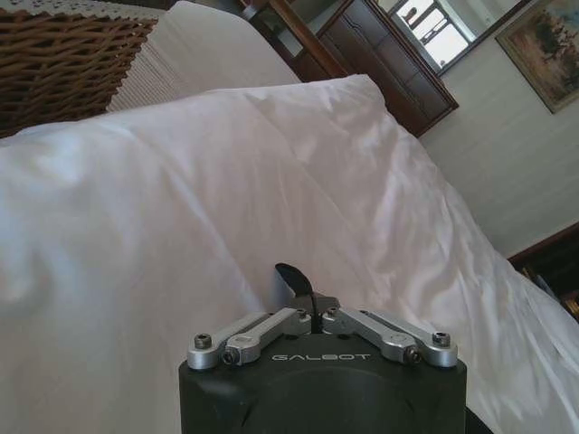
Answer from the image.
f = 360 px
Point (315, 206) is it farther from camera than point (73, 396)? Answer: Yes
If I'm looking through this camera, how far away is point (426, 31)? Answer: 2.91 metres
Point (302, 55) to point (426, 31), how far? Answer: 1.05 metres
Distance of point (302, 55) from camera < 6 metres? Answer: Yes
